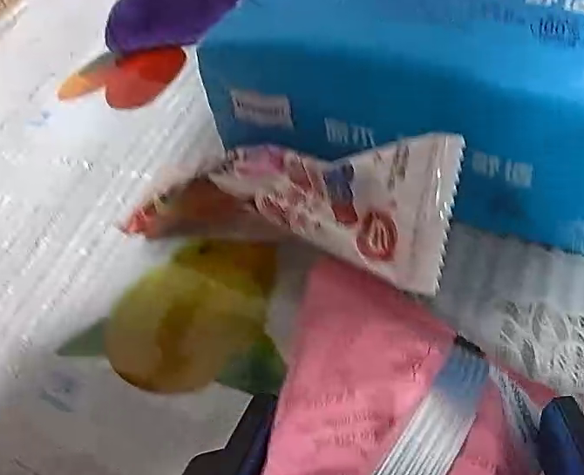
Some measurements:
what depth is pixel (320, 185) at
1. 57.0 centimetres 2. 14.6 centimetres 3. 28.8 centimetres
2
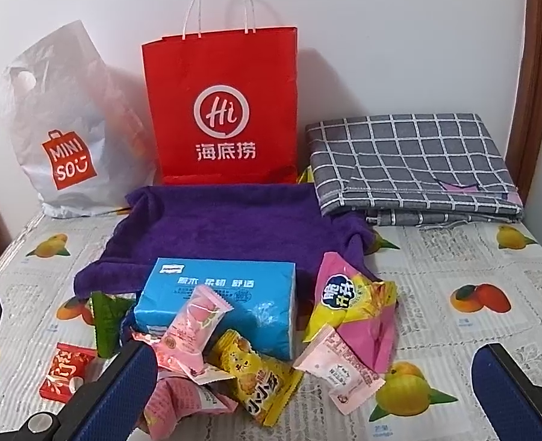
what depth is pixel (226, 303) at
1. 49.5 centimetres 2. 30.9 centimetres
2
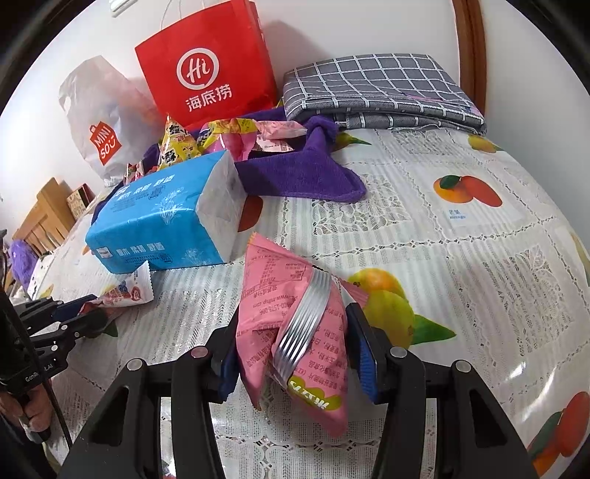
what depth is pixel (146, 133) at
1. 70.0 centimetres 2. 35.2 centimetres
2
